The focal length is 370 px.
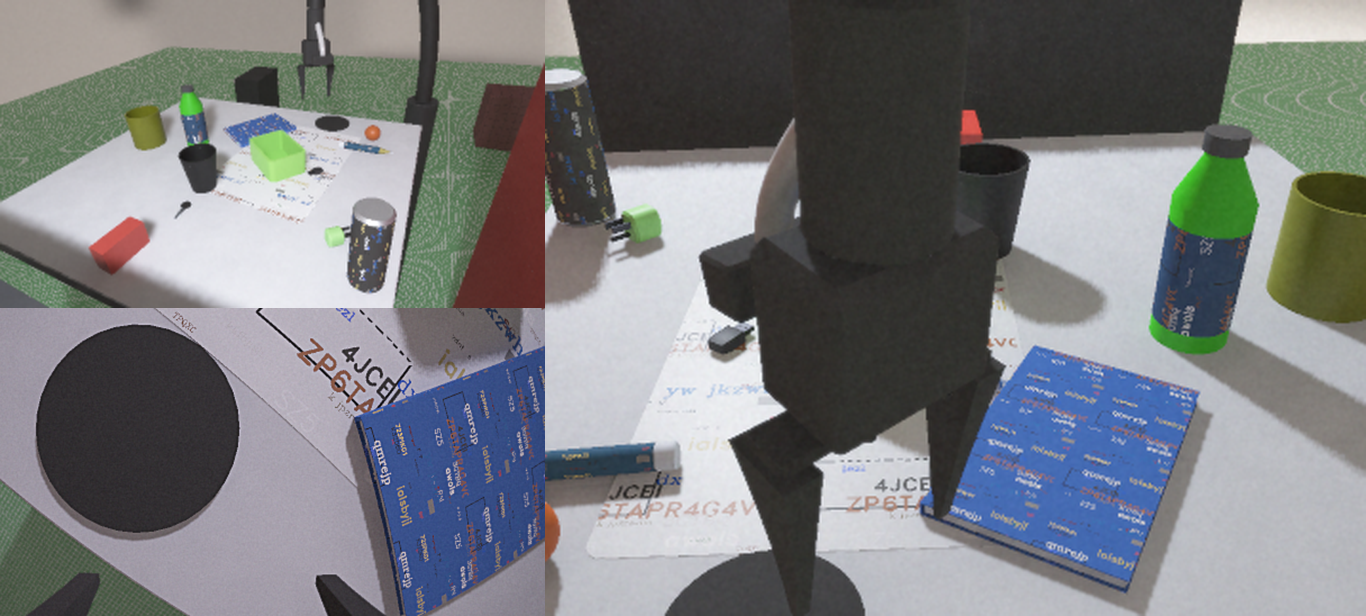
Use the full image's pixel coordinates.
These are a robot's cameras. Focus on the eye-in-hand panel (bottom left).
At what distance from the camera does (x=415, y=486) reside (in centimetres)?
18.2

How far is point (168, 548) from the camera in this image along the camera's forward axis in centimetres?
17.2

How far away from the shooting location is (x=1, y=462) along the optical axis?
0.499ft

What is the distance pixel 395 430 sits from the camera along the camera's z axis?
176mm

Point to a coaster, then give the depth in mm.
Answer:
(137, 429), 160 mm

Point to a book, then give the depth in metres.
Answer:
(474, 473), 0.188 metres

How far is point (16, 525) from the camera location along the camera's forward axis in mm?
983

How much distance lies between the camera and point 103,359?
15.3 centimetres

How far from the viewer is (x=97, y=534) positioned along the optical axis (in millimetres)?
165

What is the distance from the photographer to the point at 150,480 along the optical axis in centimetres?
16.3
